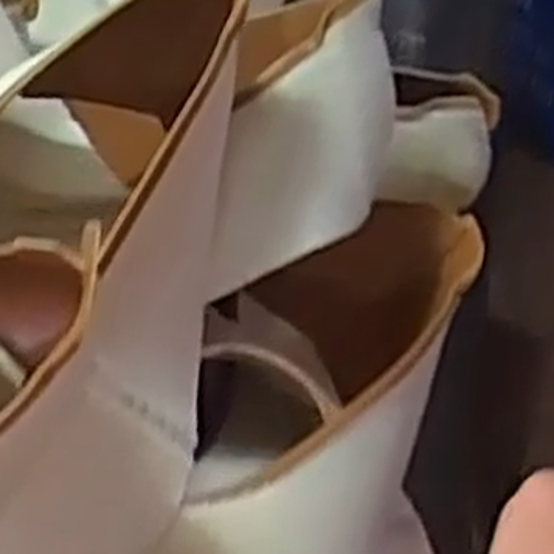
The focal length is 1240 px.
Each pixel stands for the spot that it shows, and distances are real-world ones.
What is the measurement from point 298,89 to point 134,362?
0.12 metres

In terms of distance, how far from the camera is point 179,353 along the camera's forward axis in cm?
40.6

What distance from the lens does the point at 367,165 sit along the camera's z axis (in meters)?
0.45

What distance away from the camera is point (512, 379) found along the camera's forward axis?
1380 millimetres

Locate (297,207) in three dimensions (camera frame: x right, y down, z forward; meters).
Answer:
(0.007, -0.025, 0.442)

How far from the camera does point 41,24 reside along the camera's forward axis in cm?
52.1

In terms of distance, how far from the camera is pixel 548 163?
146.1 cm

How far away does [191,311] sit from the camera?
0.41m

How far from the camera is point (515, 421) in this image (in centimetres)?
136.7

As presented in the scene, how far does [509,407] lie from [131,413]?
1036 mm

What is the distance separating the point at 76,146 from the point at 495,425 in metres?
0.98

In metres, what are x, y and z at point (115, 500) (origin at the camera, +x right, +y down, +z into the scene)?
(-0.049, 0.067, 0.376)

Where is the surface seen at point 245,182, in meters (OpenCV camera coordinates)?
(-0.011, -0.034, 0.444)

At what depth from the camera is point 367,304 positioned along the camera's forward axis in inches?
20.20

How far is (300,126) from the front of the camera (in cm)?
44.6
